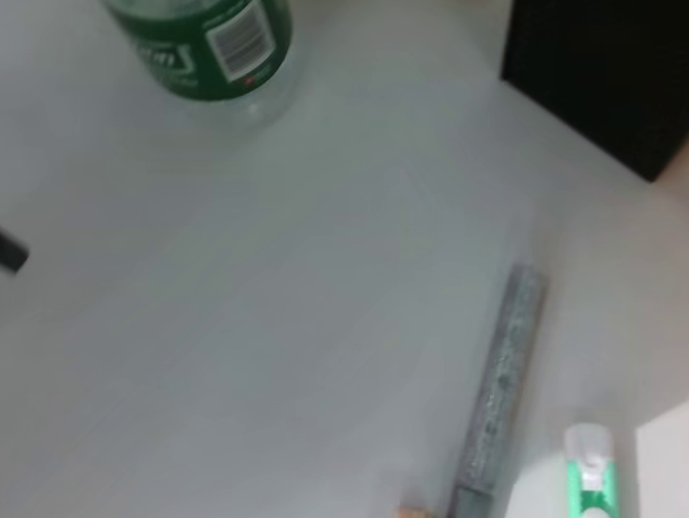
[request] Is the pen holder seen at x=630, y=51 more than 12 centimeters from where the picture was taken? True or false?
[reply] True
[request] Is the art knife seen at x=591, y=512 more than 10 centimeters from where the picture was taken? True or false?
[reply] True
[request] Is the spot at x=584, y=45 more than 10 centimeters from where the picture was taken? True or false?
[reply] True
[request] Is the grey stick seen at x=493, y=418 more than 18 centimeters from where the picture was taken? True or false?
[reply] True
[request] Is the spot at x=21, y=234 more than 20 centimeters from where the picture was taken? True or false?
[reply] True
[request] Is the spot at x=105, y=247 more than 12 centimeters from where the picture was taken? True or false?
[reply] True
